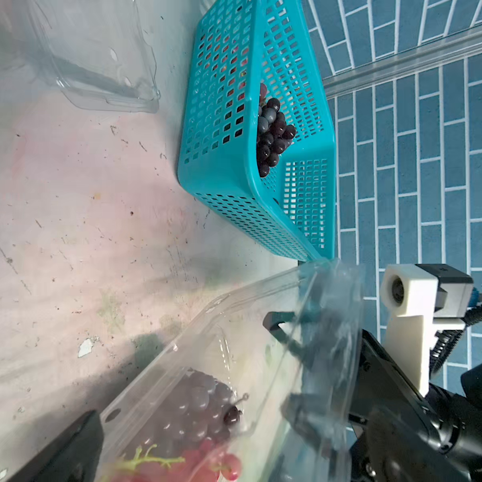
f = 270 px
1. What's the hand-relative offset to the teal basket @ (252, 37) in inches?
right by 0.5, then up by 5.4, then forward by 7.9
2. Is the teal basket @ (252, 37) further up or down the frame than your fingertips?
up
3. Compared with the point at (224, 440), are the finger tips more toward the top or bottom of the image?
top
